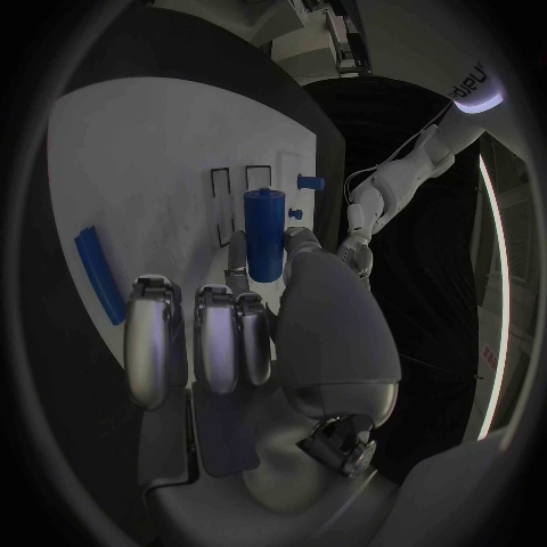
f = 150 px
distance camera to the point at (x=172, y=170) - 9 cm
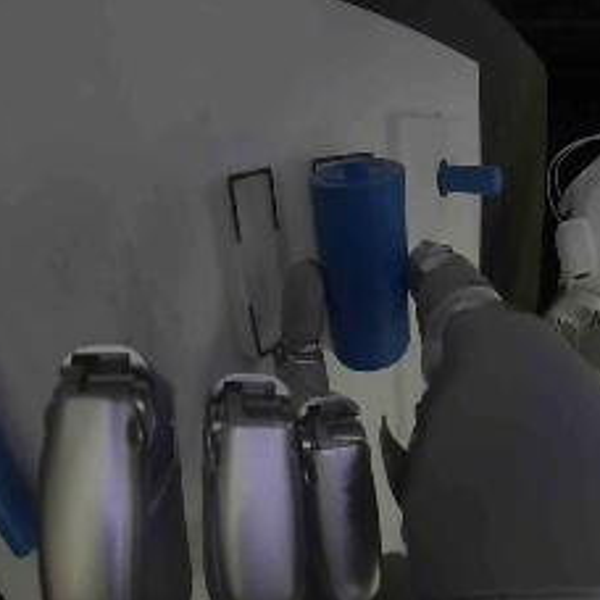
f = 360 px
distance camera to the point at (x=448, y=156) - 24 cm
